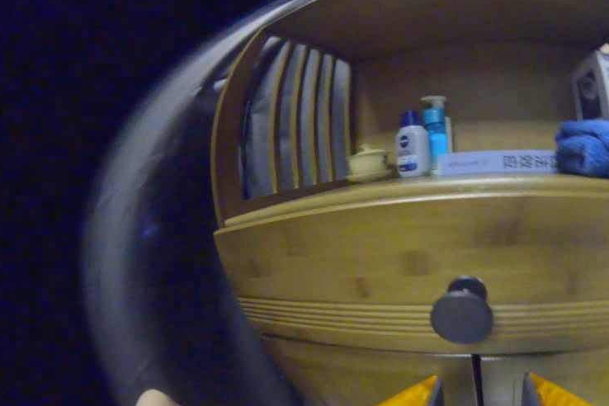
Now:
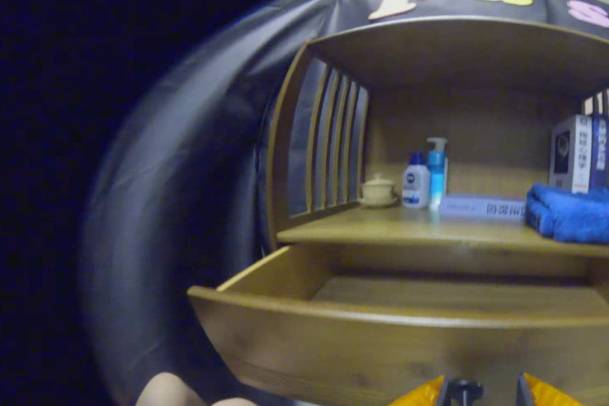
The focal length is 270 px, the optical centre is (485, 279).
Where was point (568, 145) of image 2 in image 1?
[596, 85]
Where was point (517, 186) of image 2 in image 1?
[540, 138]
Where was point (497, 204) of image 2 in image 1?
[516, 155]
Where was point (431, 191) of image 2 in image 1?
[433, 154]
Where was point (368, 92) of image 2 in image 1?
[349, 65]
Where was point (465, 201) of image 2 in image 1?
[474, 155]
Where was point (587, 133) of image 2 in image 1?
out of view
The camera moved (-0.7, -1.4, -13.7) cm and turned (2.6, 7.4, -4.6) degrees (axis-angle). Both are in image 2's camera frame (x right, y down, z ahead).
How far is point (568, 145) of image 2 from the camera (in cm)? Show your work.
Match in image 1: (596, 85)
Lens distortion: too large to triangulate
Estimated depth: about 45.7 cm
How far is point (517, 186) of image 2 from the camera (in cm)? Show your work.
Match in image 1: (540, 138)
Lens distortion: too large to triangulate
Estimated depth: about 61.2 cm
